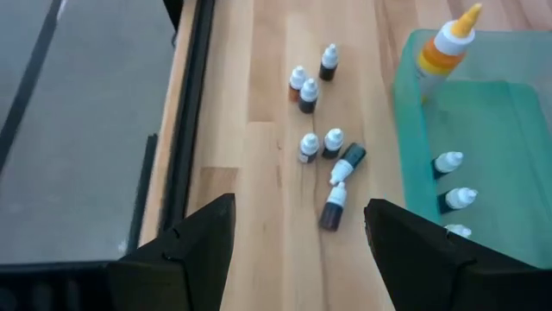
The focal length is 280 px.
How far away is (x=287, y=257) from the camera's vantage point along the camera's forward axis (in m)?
0.26

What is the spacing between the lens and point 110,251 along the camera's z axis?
3.594 feet

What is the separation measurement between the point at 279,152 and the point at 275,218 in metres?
0.07

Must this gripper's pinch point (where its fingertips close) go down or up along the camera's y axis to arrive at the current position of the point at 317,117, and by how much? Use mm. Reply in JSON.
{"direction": "up", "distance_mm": 65}

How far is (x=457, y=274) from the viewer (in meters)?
0.06

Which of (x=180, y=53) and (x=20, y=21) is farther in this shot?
(x=20, y=21)

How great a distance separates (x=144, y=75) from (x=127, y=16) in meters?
0.42

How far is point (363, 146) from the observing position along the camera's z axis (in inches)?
11.91

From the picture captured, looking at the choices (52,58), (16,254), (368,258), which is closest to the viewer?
(368,258)

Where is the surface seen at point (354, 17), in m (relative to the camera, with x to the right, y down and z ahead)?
(0.101, -0.185, 0.366)

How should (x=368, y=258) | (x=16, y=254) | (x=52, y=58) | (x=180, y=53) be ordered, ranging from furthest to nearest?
(x=52, y=58), (x=16, y=254), (x=180, y=53), (x=368, y=258)

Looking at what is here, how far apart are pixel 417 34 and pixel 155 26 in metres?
1.56

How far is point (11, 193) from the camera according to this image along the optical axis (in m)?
1.19

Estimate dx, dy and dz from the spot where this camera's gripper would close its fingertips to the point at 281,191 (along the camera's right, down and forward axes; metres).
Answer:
(-0.007, 0.015, 0.177)

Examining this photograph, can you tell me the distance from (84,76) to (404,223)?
1.70m

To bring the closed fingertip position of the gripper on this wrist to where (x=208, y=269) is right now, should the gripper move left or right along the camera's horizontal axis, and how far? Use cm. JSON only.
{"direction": "left", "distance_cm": 2.9}

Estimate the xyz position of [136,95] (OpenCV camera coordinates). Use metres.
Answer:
(-0.681, -0.301, 1.334)

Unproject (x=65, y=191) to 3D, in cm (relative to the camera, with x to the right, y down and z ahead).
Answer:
(-91.3, 14.1, 118.3)

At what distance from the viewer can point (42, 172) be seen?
1.21 m

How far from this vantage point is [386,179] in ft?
0.95

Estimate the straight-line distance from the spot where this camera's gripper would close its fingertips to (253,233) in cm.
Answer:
17.5

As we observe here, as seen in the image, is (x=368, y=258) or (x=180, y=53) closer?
(x=368, y=258)

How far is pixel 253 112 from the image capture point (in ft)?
1.05

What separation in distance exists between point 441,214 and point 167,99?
31.9 cm

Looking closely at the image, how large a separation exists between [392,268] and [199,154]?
0.819ft

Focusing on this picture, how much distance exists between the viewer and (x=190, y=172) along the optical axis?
294 millimetres
